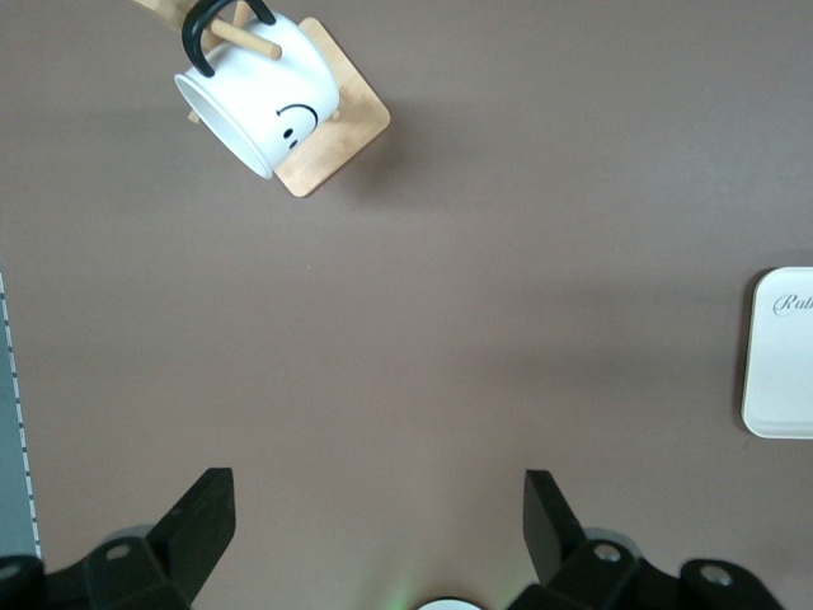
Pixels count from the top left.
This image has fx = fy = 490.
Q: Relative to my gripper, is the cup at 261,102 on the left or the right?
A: It's left for the cup at 261,102.
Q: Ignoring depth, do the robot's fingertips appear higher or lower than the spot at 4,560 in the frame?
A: In the frame, the robot's fingertips appear higher than the spot at 4,560.
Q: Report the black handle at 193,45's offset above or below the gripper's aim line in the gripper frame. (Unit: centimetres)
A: Shift 22.0 centimetres up.
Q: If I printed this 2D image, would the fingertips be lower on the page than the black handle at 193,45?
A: Yes.
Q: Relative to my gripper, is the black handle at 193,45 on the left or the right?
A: It's left for the black handle at 193,45.
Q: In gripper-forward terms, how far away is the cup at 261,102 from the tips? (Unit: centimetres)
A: Approximately 19.1 centimetres.
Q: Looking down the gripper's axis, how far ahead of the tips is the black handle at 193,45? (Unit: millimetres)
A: The black handle at 193,45: 173 millimetres.
